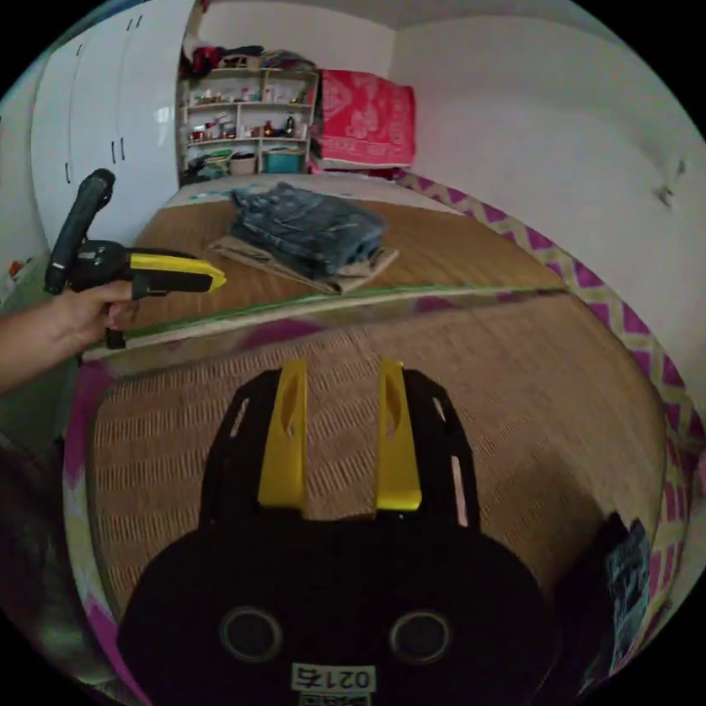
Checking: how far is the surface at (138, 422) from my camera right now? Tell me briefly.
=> The depth is 25.7 cm.
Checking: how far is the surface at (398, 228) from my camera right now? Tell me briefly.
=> The depth is 97.2 cm.
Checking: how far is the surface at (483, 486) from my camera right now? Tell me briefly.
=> The depth is 29.2 cm.
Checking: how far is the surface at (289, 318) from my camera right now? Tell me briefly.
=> The depth is 45.7 cm.
